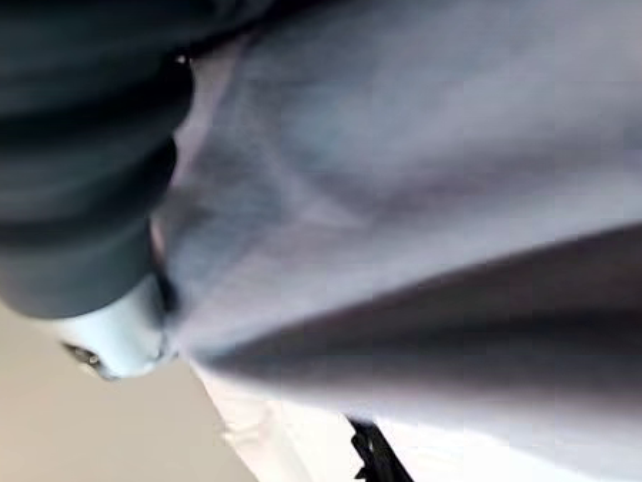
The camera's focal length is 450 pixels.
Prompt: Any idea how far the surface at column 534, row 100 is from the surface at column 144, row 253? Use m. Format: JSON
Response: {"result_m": 0.085}

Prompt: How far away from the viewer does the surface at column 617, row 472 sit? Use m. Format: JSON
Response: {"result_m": 0.134}

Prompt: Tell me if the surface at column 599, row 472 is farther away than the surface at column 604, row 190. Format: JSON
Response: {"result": true}

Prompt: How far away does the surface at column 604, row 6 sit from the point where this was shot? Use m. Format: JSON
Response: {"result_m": 0.083}

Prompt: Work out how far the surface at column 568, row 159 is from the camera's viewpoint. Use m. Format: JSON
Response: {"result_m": 0.093}

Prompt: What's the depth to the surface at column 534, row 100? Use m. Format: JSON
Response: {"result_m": 0.091}

